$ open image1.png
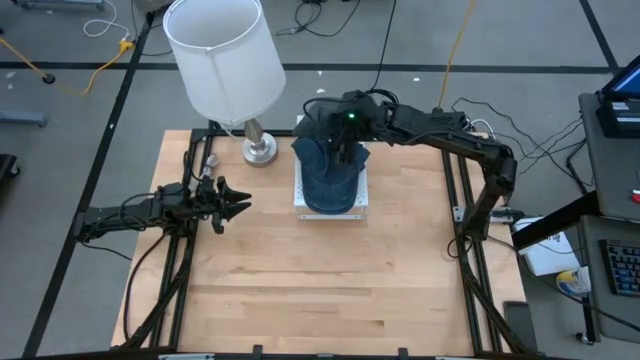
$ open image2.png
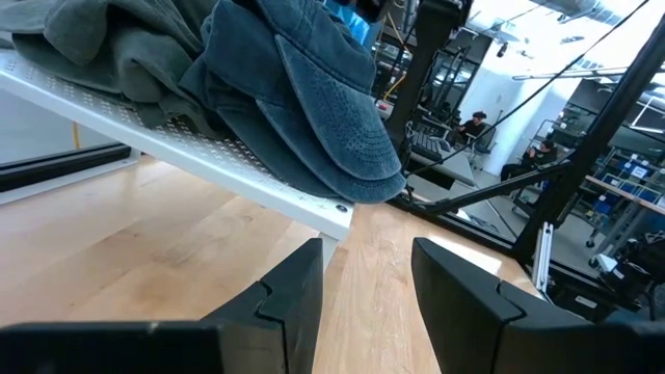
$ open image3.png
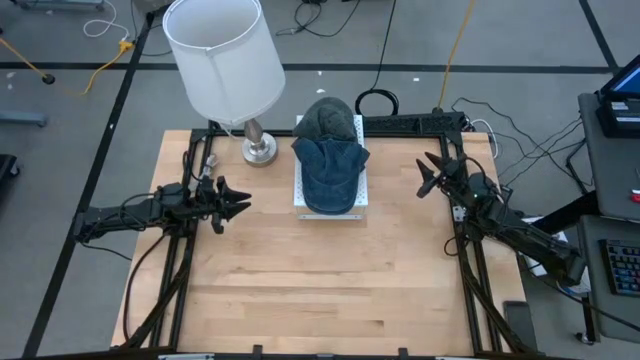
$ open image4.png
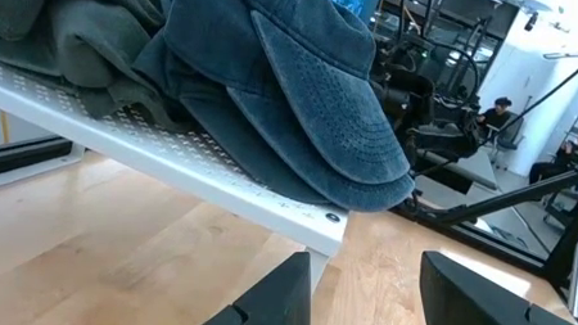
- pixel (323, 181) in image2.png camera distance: 26 cm
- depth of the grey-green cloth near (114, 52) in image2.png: 23 cm
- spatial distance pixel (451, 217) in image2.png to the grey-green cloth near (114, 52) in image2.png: 71 cm
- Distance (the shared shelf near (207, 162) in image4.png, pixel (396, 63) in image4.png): 46 cm
